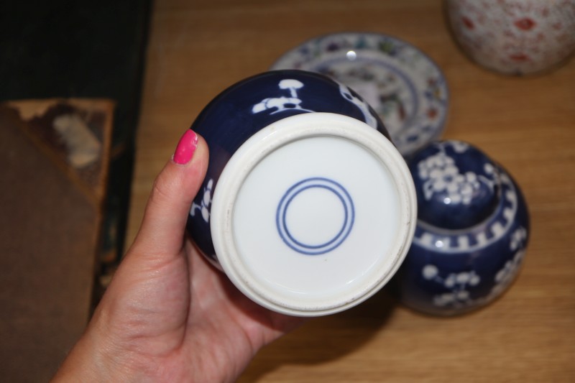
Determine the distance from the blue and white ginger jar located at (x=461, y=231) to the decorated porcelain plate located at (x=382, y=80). Approx. 8 inches.
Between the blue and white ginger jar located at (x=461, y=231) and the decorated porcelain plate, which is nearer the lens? The blue and white ginger jar.
